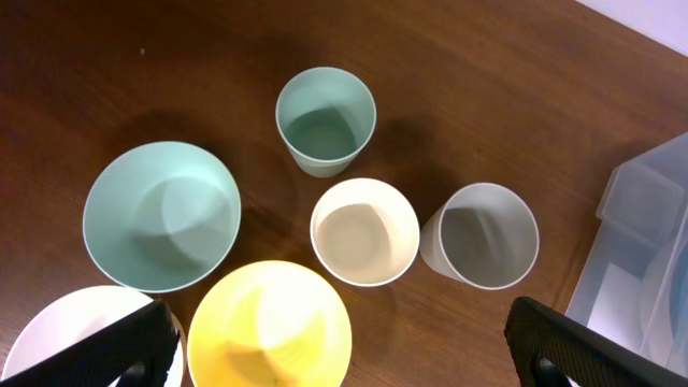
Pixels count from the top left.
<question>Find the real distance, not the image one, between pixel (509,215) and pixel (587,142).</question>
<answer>Approximately 179 mm.</answer>
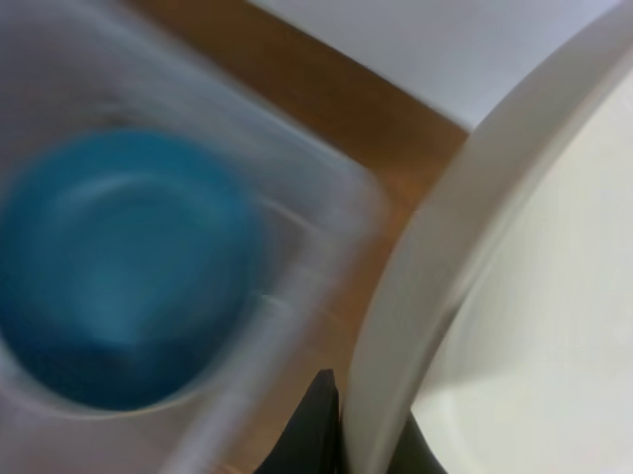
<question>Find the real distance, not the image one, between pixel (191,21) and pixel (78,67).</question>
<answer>Approximately 119 mm.</answer>
